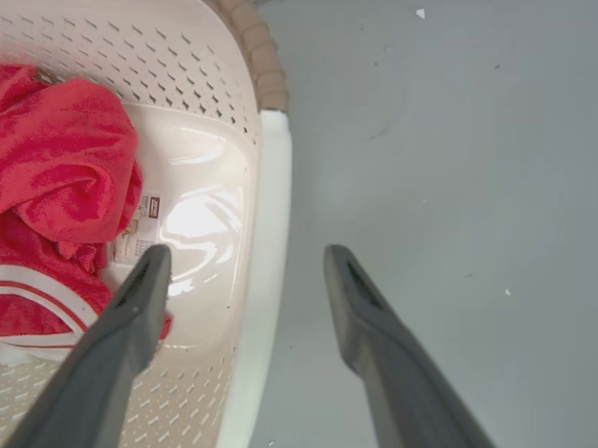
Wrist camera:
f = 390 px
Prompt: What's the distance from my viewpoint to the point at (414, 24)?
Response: approximately 11.5 in

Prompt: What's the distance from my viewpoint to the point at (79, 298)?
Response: approximately 9.8 in

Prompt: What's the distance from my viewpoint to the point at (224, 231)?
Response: approximately 11.3 in

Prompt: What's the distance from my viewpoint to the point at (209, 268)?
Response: approximately 11.3 in

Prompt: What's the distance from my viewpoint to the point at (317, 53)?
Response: approximately 11.6 in

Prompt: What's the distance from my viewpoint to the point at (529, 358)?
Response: approximately 11.2 in

